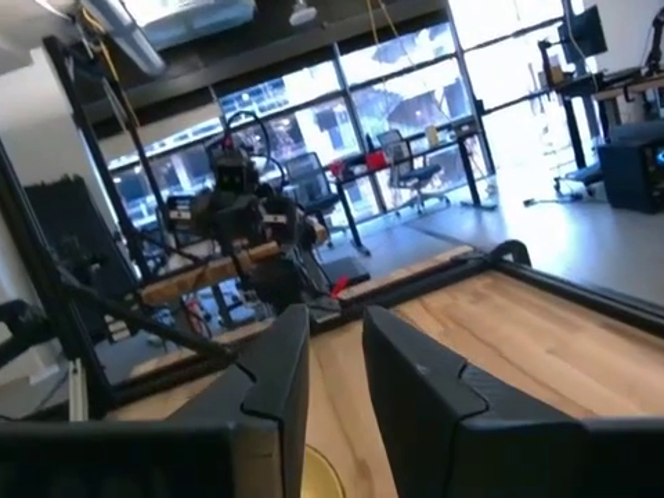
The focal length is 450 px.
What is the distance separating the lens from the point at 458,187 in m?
4.962

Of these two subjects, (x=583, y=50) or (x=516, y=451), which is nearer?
(x=516, y=451)

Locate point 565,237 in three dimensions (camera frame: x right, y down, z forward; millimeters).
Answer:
(1728, -87, 3455)

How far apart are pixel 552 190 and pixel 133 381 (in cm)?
453.8

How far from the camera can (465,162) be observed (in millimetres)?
4888

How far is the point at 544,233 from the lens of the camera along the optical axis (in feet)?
11.994

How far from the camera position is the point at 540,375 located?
1.649 feet

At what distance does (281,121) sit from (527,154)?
101.47 inches

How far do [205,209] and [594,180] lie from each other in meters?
4.362

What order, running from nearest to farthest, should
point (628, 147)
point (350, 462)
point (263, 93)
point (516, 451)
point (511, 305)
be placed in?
1. point (516, 451)
2. point (350, 462)
3. point (511, 305)
4. point (628, 147)
5. point (263, 93)

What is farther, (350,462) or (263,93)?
(263,93)

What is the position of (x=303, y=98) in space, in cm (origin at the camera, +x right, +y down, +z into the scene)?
(-29.9, -154.6, 463.3)

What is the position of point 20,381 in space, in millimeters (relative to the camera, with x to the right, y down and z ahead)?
(-2376, 1008, 3253)

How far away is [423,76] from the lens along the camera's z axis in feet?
15.454

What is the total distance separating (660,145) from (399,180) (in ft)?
7.347

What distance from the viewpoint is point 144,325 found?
2.463ft

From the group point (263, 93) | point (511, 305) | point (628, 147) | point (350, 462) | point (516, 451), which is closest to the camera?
point (516, 451)

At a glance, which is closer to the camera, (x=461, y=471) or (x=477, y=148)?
(x=461, y=471)

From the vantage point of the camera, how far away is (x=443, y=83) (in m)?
4.737

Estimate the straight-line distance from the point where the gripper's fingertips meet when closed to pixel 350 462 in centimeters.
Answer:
40.1

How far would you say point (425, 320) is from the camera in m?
0.716

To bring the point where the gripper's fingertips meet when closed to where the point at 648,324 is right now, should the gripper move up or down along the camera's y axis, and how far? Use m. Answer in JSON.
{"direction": "down", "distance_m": 0.065}

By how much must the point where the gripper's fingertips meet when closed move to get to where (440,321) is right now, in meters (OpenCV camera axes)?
(0.160, 0.091, 0.584)

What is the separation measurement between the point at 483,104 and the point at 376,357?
5081 mm

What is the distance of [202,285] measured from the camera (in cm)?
178.4

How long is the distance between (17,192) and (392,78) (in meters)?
4.461

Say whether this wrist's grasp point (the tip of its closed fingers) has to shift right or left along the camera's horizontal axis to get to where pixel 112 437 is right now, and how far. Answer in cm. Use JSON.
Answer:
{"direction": "left", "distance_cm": 2.0}
